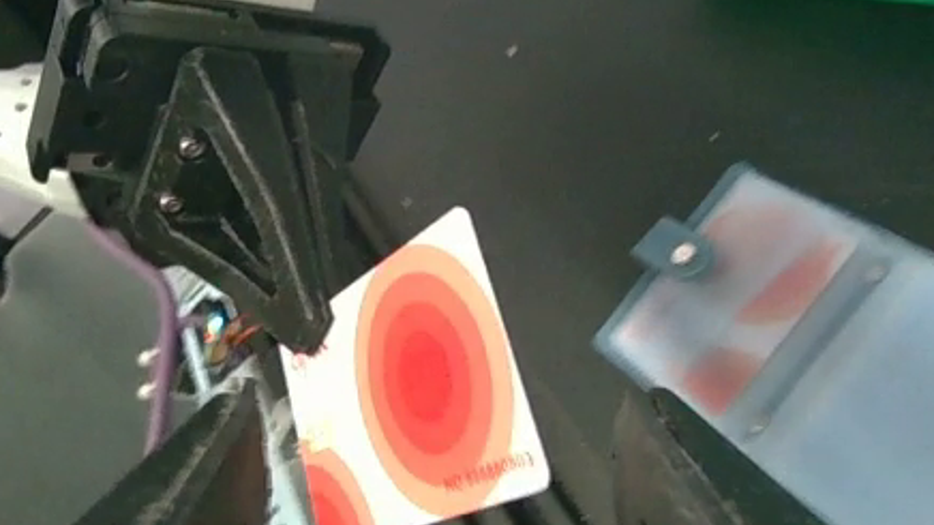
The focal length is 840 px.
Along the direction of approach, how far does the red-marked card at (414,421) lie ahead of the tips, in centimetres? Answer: Approx. 5.7 centimetres.
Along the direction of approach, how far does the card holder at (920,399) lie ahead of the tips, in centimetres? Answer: Approx. 14.1 centimetres.
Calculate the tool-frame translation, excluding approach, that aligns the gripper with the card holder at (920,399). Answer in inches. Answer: In the tool frame, pointing the fingers straight at the card holder at (920,399) calls for a shift of 6.3 inches to the right and 4.9 inches down.
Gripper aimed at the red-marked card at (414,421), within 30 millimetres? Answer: No.
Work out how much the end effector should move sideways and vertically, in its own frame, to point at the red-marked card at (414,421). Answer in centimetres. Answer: Move 0.4 centimetres to the left and 5.5 centimetres down.
